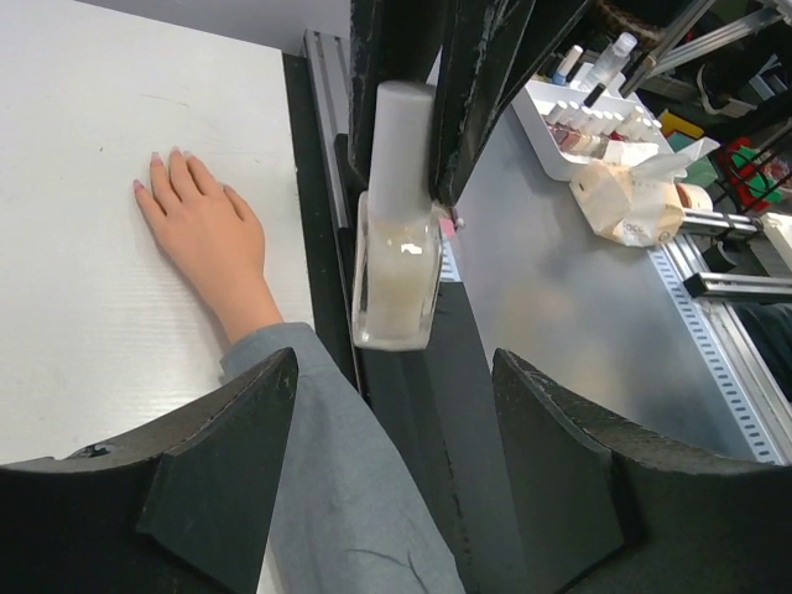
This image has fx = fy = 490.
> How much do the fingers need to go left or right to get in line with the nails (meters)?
Approximately 0.224 m to the left.
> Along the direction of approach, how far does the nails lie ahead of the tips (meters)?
Roughly 0.303 m.
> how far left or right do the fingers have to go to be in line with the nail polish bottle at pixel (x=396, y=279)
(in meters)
Best guess: 0.001 m to the right.
